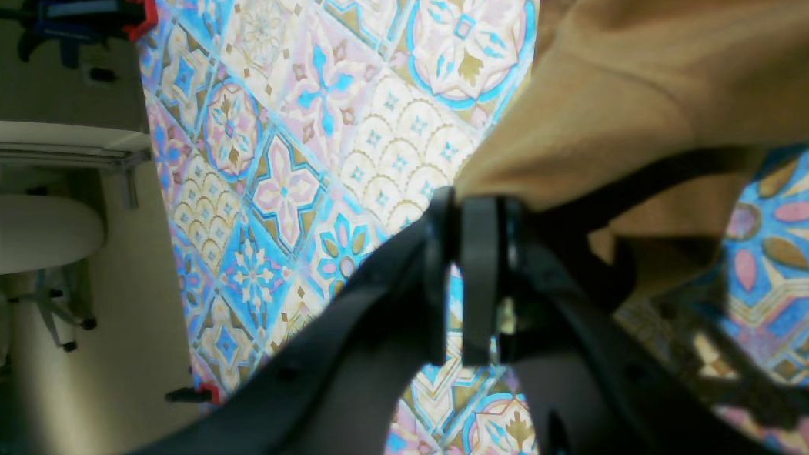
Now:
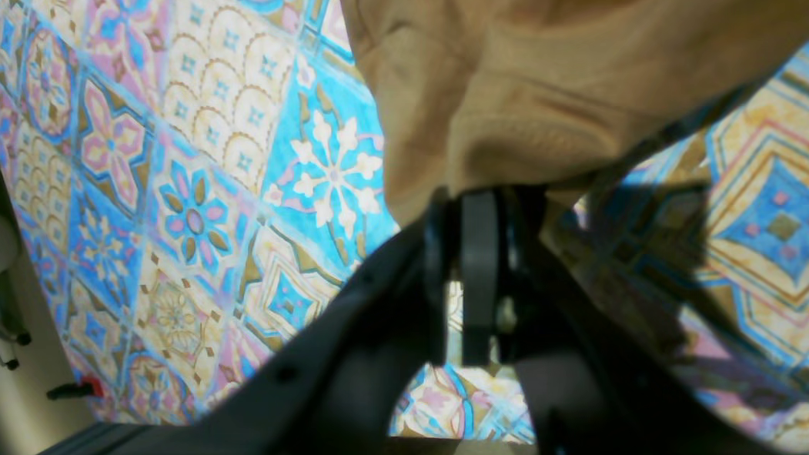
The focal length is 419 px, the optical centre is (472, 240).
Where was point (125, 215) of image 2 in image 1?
[283, 251]
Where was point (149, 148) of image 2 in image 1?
[320, 199]
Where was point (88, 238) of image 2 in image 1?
[241, 264]
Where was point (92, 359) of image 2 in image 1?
[217, 369]
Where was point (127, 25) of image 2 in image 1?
[324, 99]
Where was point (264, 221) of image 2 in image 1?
hidden
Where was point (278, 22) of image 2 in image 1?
[466, 118]
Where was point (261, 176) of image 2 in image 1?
hidden
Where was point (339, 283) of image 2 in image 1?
hidden
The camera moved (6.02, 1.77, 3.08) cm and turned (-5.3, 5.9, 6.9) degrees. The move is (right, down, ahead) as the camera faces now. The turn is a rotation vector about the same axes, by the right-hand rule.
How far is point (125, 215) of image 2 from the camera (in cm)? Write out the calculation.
Match in image 1: (283, 251)
Lens distortion: small
With the camera's turn undone = (283, 251) rotated by (5.3, -5.9, -6.9) degrees = (229, 238)
Parallax in x = 229 - 125 = 104 px
Pixels from centre = 229 - 472 = -243 px
Depth = (focal length · move right - pixels from centre · move ahead) / parallax = (419 · 6.02 - (-243) · 3.08) / 104 = (2522.38 - (-748.44)) / 104 = 3270.82 / 104 = 31.5 cm
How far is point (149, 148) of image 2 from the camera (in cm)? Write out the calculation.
Match in image 1: (320, 199)
Lens distortion: small
With the camera's turn undone = (320, 199) rotated by (5.3, -5.9, -6.9) degrees = (260, 179)
Parallax in x = 260 - 149 = 111 px
Pixels from centre = 260 - 472 = -212 px
Depth = (focal length · move right - pixels from centre · move ahead) / parallax = (419 · 6.02 - (-212) · 3.08) / 111 = (2522.38 - (-652.96)) / 111 = 3175.34 / 111 = 28.6 cm
